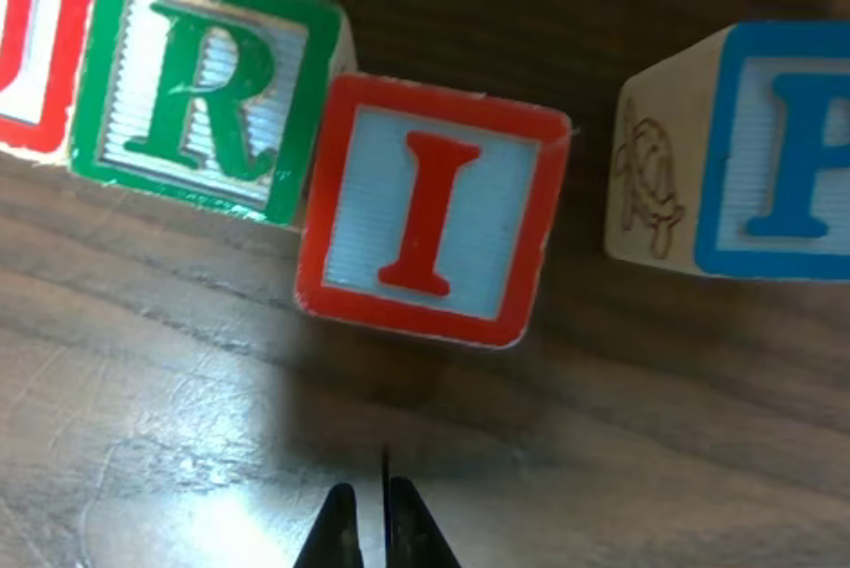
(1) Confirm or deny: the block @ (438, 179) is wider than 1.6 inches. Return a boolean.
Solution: false
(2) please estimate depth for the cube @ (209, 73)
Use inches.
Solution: 2.8 inches
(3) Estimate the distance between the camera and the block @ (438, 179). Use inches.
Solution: 2.8 inches
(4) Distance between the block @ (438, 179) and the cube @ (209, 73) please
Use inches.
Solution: 1.2 inches
